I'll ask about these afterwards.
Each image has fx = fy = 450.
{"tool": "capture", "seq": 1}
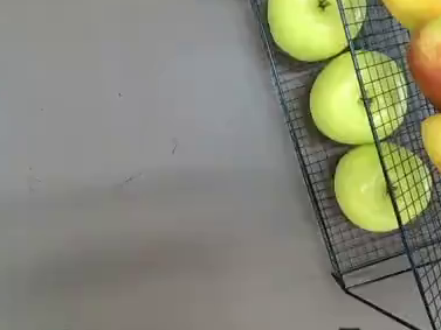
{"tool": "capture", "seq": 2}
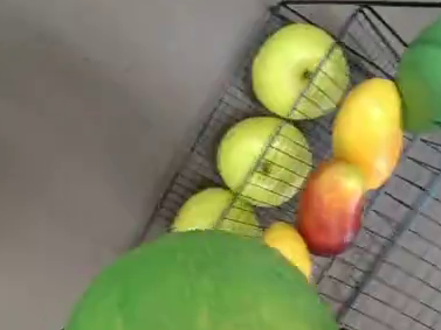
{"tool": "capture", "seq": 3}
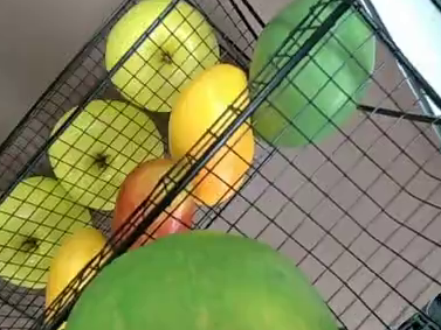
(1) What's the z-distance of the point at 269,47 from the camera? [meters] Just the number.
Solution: 0.283
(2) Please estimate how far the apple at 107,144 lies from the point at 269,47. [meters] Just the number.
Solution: 0.204
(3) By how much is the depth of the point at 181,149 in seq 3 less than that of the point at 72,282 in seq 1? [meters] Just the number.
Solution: 0.283
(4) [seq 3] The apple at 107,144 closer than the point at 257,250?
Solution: no
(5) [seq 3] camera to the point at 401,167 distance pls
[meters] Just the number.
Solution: 0.591
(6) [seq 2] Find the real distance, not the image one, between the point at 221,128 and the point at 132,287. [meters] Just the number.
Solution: 0.501
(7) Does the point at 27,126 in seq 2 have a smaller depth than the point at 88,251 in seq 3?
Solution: no
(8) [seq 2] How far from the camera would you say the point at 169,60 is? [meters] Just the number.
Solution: 0.588
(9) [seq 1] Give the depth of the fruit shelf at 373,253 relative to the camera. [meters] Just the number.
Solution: 0.607
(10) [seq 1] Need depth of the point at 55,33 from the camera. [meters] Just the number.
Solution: 0.591
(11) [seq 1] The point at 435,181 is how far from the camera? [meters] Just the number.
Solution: 0.583
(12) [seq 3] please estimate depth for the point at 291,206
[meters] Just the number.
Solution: 0.576
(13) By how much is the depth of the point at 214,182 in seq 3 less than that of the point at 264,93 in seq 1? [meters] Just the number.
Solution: 0.253
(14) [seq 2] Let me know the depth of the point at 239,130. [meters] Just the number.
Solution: 0.532
